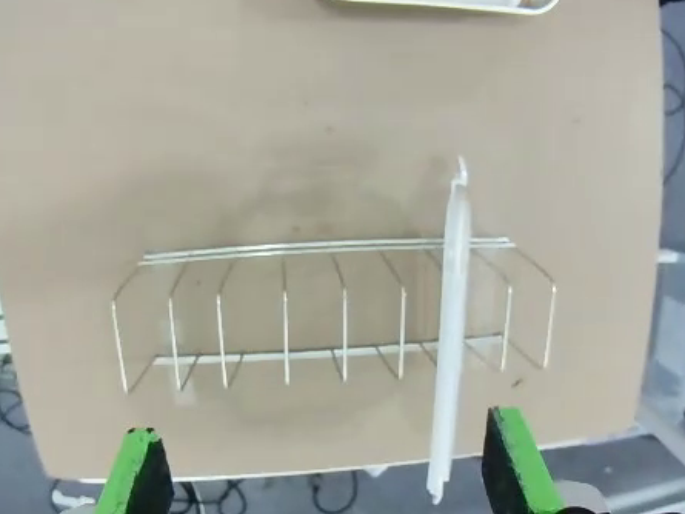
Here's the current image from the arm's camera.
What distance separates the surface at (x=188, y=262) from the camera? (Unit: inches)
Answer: 17.2 in
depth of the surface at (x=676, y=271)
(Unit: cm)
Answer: 145.2 cm
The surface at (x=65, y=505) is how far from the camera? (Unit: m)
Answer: 1.507 m
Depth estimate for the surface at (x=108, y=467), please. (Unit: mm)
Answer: 464 mm
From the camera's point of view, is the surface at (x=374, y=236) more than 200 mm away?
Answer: Yes
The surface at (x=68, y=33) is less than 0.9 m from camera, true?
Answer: Yes
